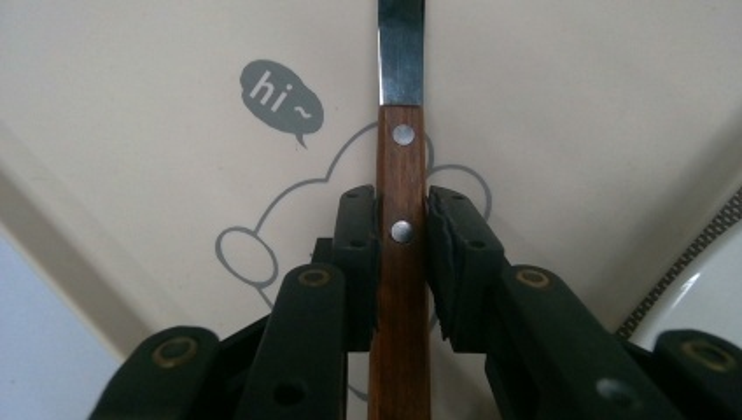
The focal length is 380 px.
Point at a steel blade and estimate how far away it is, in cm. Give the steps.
Pixel: (401, 53)
Edge pixels: (378, 52), (422, 52)
Apparent span = 422 - 378 = 44 px
Actual span ≈ 1.2 cm
Distance = focal length * actual span / apparent span = 380 * 1.2 / 44 = 10.4 cm
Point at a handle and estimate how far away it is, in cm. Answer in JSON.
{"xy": [401, 263], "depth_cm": 9.1}
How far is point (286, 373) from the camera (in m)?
0.049
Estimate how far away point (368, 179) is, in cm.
11.3
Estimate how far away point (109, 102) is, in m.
0.126
